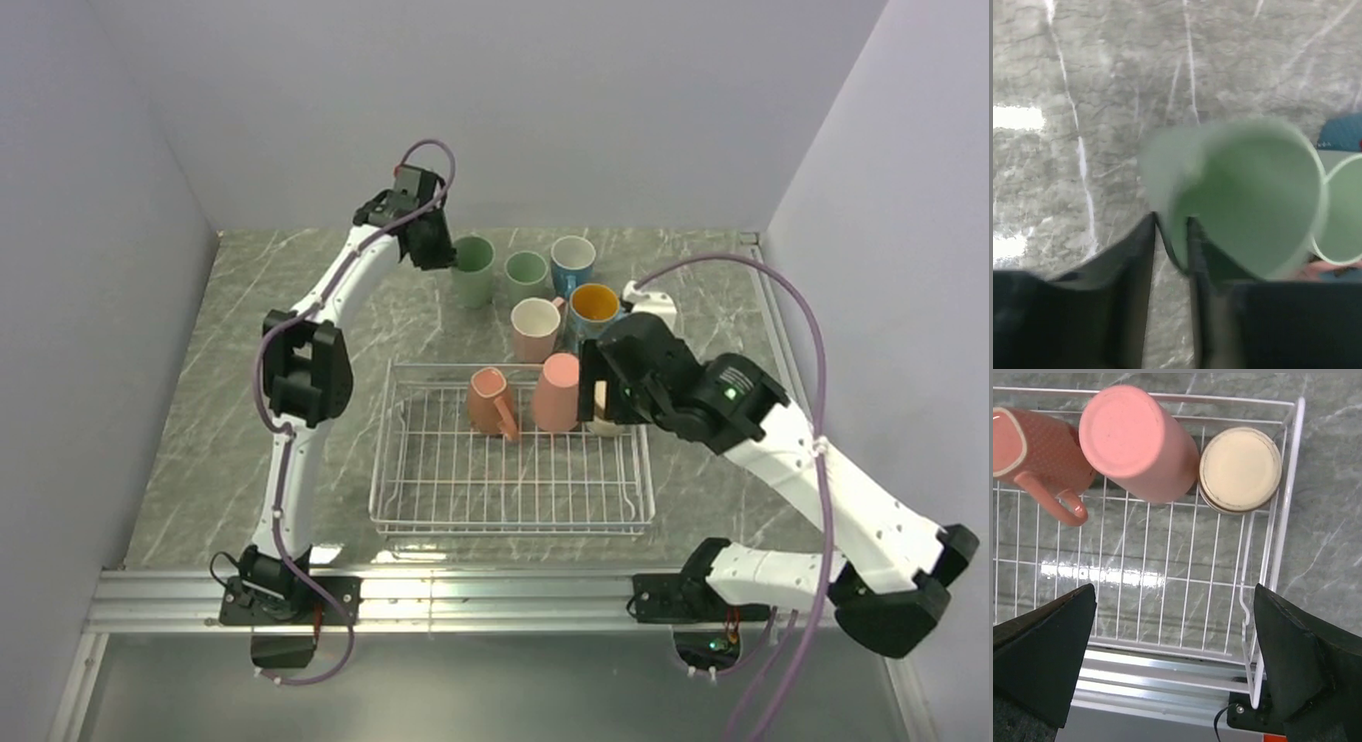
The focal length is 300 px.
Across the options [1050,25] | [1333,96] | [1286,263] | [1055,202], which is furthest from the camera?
[1333,96]

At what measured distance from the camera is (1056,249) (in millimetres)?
242

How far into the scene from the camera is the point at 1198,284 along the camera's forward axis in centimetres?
7.0

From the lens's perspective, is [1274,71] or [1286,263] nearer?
[1286,263]

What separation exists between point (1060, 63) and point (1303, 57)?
0.217 meters

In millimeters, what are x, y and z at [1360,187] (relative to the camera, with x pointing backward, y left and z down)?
(-223, -138, 2)

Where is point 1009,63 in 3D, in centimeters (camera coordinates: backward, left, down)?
(-20.3, 11.3, -8.2)

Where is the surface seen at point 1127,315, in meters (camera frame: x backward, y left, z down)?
(-0.070, 0.012, 0.030)

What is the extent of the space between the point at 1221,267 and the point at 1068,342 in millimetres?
49

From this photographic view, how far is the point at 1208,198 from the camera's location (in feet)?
0.690

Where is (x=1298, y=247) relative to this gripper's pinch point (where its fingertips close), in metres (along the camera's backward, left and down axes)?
(-0.002, -0.064, 0.014)

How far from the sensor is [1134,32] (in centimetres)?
22.6

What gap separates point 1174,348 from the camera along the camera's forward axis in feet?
0.999

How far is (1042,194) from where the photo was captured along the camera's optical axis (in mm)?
229

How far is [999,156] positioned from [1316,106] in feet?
0.937

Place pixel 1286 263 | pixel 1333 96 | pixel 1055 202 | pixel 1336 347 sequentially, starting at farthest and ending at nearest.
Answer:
1. pixel 1333 96
2. pixel 1055 202
3. pixel 1286 263
4. pixel 1336 347

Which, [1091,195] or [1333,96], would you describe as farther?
[1333,96]

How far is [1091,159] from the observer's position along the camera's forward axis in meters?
0.235

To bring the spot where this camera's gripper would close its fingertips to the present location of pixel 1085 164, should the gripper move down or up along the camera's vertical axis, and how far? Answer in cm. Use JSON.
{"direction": "up", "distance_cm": 3.4}

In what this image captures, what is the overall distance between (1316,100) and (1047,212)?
0.889 feet

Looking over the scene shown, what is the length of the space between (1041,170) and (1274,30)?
23.0cm

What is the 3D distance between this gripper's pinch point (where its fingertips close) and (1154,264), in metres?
0.138

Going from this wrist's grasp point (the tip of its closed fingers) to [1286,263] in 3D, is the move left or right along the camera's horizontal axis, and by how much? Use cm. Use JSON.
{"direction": "right", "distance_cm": 5.8}

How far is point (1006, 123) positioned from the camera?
0.690ft

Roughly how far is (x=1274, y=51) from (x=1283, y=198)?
0.167m

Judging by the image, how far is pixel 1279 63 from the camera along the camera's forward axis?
0.275m

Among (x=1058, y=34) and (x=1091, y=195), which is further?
(x=1091, y=195)
